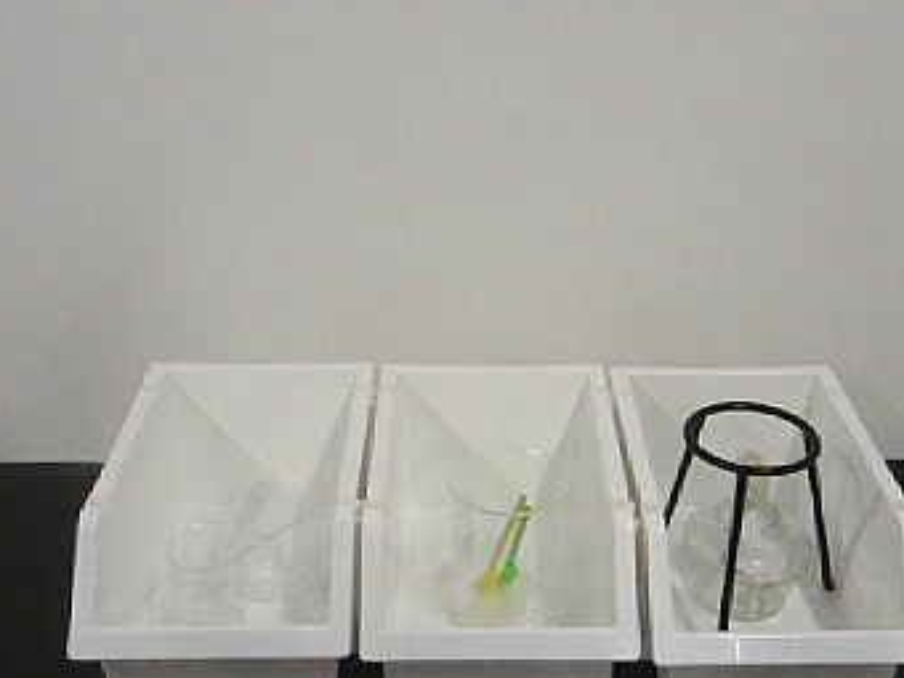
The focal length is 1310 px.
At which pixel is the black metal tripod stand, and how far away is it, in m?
(692, 434), 0.897 m
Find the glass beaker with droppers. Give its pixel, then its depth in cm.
(501, 509), 92.2 cm
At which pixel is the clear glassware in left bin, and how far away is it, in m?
(219, 567), 0.857 m
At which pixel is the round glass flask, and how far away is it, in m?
(764, 586), 0.837 m
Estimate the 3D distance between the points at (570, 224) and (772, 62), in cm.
17.6
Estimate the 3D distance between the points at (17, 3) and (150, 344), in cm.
25.3
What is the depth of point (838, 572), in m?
0.839
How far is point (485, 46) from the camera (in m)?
0.876
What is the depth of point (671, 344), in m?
0.962
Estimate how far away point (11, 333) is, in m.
0.960
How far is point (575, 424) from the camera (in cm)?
90.8
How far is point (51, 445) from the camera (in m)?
0.994
